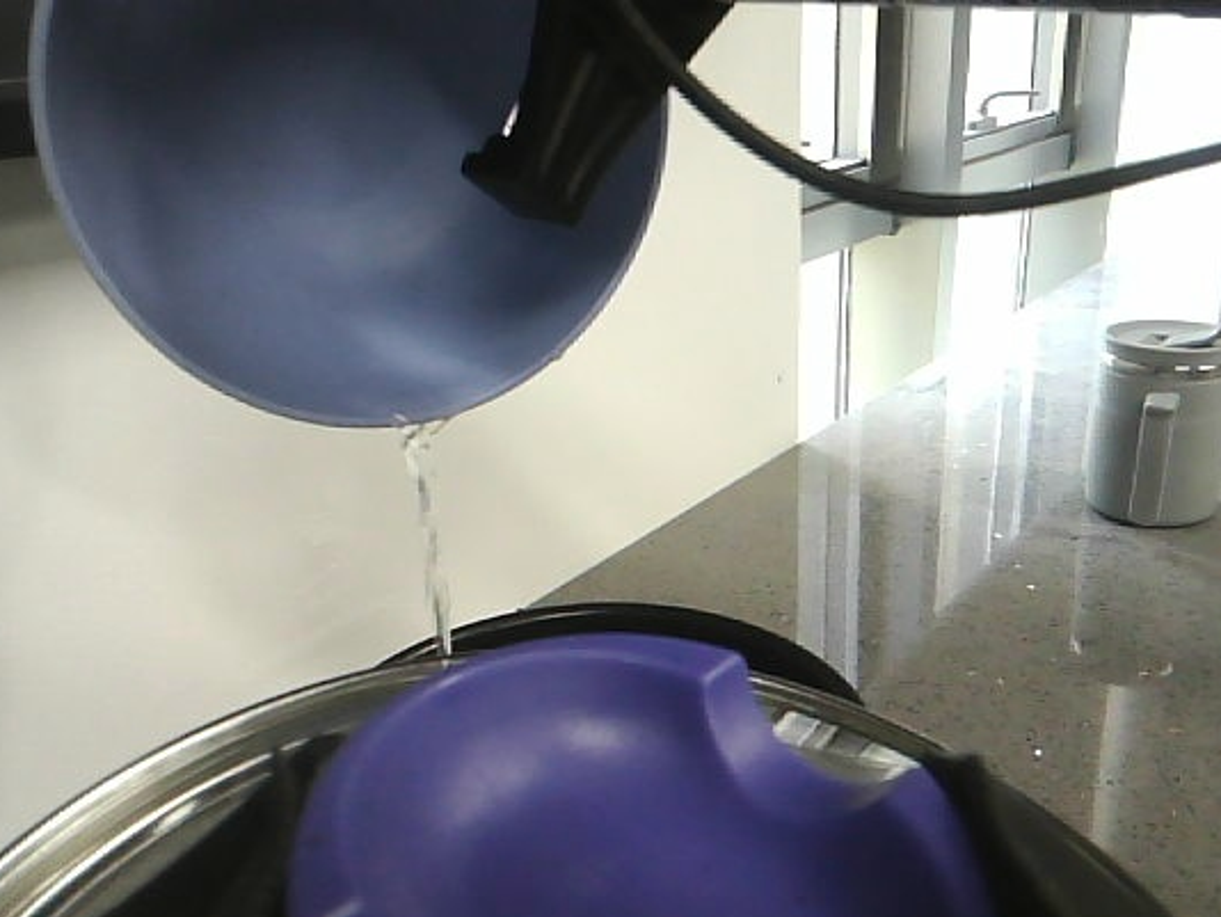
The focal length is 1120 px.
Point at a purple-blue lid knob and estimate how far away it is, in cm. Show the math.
Position in the image: (575, 879)
Edge pixels: (293, 866), (975, 866)
Apparent size = 975 - 293 = 682 px
True size: about 5.2 cm
Distance = focal length * true size / apparent size = 1120 * 5.2 / 682 = 8.5 cm
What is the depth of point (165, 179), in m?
0.28
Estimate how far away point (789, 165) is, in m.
0.27
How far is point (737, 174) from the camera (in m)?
0.79
